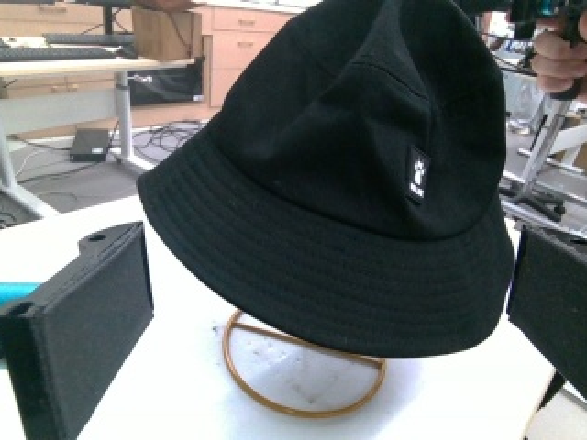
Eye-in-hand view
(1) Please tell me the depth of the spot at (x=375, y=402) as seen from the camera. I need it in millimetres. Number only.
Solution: 343
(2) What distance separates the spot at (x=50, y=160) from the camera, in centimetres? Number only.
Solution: 227.5
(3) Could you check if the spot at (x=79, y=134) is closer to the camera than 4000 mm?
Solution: yes
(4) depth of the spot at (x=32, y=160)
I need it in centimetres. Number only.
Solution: 224.4
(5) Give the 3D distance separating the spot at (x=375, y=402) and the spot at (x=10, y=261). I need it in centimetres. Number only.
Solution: 42.2
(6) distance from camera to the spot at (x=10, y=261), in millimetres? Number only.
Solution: 445
